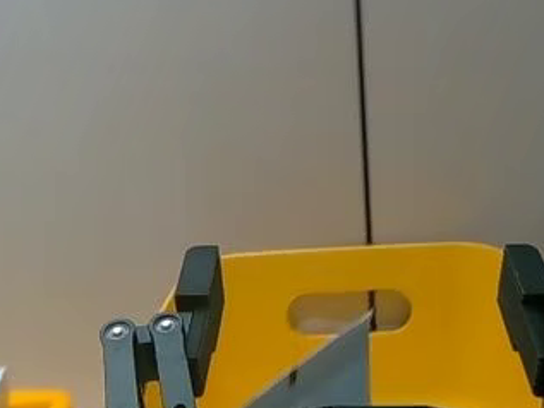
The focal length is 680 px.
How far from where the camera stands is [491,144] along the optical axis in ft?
1.354

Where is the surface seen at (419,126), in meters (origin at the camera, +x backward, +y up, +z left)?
(-0.411, 0.049, -0.091)

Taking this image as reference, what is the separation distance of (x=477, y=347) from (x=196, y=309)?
322 millimetres

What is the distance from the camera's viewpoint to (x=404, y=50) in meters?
0.397

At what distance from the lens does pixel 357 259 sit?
43.2cm

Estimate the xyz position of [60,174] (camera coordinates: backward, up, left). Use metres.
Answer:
(-0.425, 0.019, 0.129)

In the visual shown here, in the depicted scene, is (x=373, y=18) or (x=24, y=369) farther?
(x=24, y=369)

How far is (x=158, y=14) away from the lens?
1.293 ft

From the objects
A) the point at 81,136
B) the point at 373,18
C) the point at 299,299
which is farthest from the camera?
the point at 299,299

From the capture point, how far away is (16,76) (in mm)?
406

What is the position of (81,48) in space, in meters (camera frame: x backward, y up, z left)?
(-0.401, 0.093, 0.113)

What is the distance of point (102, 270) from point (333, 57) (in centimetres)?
19.9

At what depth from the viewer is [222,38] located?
1.304ft

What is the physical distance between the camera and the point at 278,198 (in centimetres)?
42.7

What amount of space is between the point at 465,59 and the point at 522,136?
62mm

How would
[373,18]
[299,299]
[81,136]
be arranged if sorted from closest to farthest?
1. [373,18]
2. [81,136]
3. [299,299]

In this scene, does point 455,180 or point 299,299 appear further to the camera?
point 299,299

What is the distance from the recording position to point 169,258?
0.440m

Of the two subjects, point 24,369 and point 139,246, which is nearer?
point 139,246

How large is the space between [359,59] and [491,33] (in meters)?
0.081

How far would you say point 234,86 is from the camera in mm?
406

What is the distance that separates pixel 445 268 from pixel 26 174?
0.878 ft
